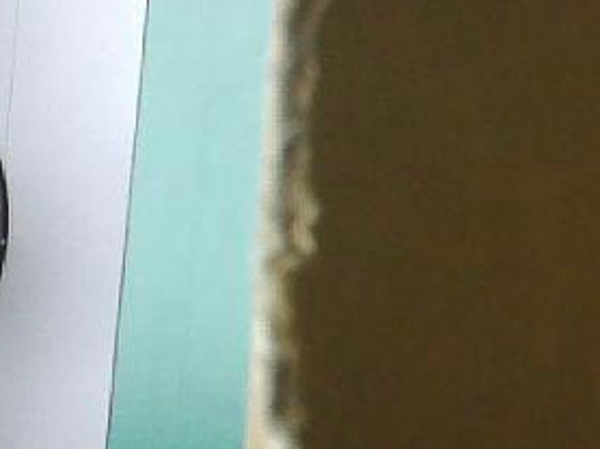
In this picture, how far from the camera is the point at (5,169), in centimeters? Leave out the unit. 203.0
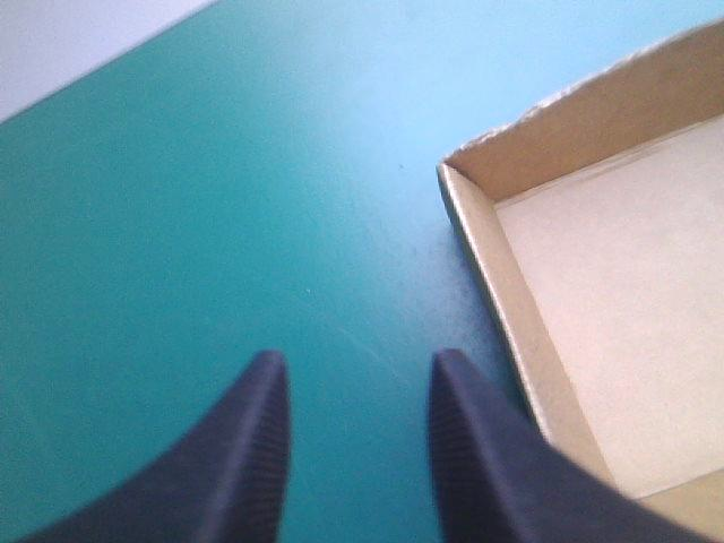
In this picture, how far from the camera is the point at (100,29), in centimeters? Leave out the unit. 46.0
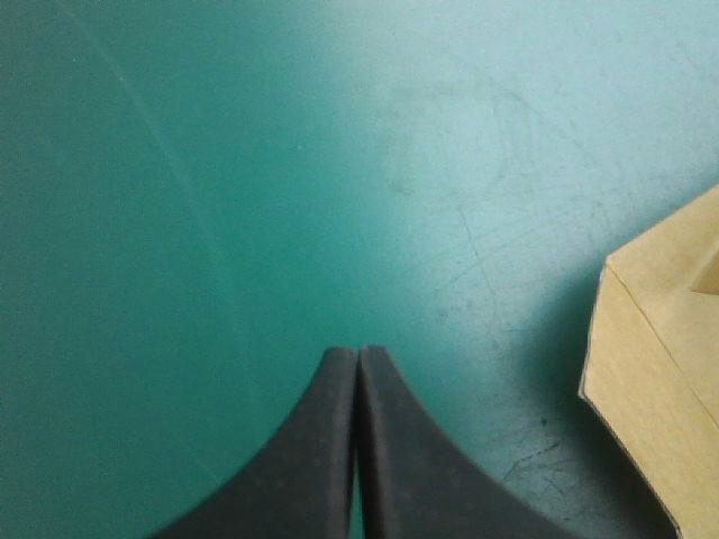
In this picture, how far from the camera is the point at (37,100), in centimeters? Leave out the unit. 40.0
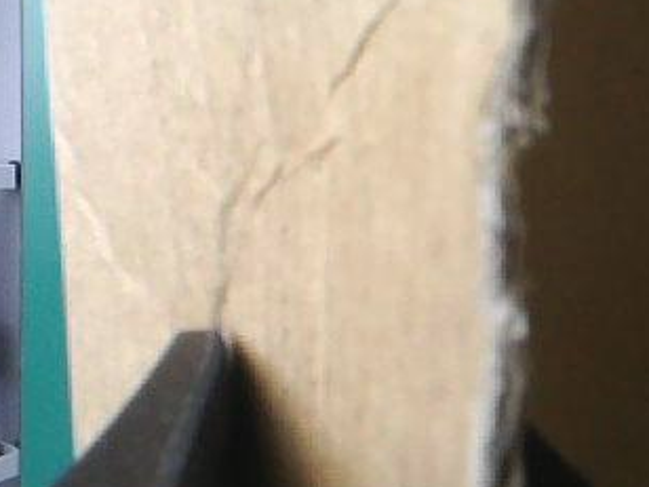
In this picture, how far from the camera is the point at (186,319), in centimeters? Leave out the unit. 11.4
